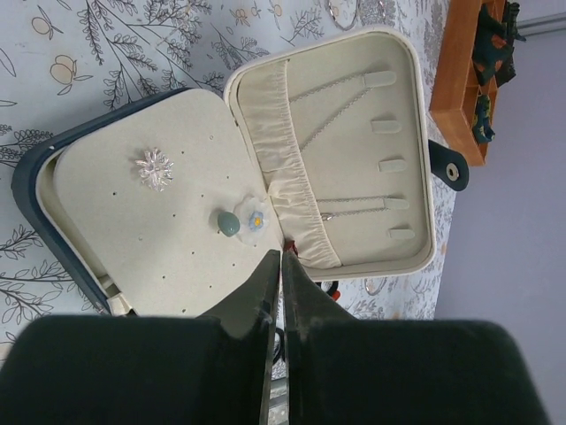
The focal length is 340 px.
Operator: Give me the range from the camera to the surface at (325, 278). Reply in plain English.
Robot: Relative to the camera, the surface at (325, 278) sits at a depth of 10.2 inches.
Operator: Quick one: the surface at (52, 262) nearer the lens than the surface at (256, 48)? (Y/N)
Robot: Y.
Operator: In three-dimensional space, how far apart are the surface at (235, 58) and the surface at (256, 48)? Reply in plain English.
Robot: Between the surface at (235, 58) and the surface at (256, 48), the distance is 1.0 inches.
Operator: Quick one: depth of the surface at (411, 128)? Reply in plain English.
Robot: The z-distance from the camera to the surface at (411, 128) is 7.5 inches.
